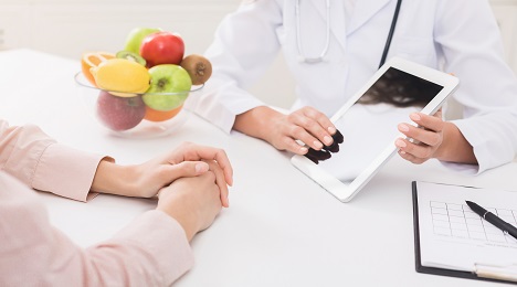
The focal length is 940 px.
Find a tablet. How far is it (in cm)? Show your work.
Position in the image: (377, 124)
Edges: (319, 183), (430, 68)
Apparent size = sqrt((430 - 319)**2 + (183 - 68)**2) = 160 px
Physical size ~ 23.6 cm
Depth = focal length * physical size / apparent size = 940 * 23.6 / 160 = 138.7 cm
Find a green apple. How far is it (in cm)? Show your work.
Position in the image: (167, 87)
Edges: (151, 107), (182, 67)
Apparent size = sqrt((182 - 151)**2 + (107 - 67)**2) = 51 px
Physical size ~ 7.9 cm
Depth = focal length * physical size / apparent size = 940 * 7.9 / 51 = 145.6 cm
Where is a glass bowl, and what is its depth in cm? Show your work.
Position in the image: (136, 109)
Edges: (84, 104), (189, 116)
Apparent size = sqrt((189 - 84)**2 + (116 - 104)**2) = 106 px
Physical size ~ 16.8 cm
Depth = focal length * physical size / apparent size = 940 * 16.8 / 106 = 149.0 cm
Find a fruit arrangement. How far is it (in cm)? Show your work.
Position in the image: (144, 78)
Edges: (97, 96), (204, 57)
Apparent size = sqrt((204 - 97)**2 + (96 - 57)**2) = 114 px
Physical size ~ 17.9 cm
Depth = focal length * physical size / apparent size = 940 * 17.9 / 114 = 147.6 cm
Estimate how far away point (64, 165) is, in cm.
130.7
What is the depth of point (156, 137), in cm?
152.5
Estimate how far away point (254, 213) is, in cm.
126.6
